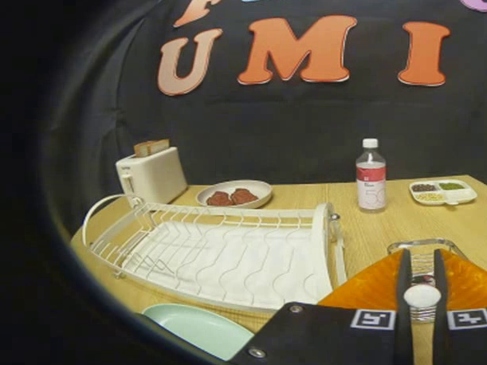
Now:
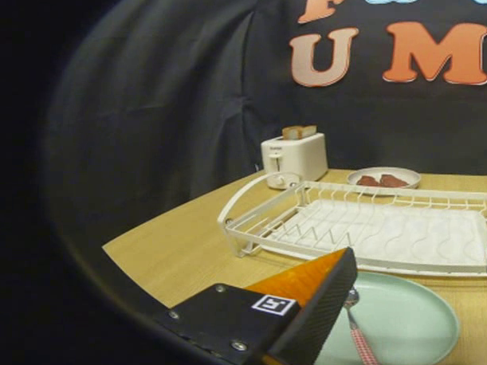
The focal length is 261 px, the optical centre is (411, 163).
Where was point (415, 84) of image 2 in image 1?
[271, 85]
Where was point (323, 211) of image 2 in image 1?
[170, 234]
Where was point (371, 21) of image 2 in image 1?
[239, 20]
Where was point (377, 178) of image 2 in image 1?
[230, 193]
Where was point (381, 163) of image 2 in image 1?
[239, 176]
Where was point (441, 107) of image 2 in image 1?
[301, 108]
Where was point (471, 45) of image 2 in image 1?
[334, 39]
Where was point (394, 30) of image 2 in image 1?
[256, 28]
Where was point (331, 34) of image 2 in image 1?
[197, 37]
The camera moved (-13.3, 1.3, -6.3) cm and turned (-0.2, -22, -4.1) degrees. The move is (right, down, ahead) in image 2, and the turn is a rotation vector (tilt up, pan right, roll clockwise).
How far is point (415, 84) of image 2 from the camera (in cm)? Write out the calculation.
Same point in image 1: (271, 85)
Lens distortion: too large to triangulate
Estimated depth ~ 83.5 cm
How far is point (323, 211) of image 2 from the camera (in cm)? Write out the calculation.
Same point in image 1: (170, 234)
Lens distortion: too large to triangulate
Estimated depth ~ 53.7 cm
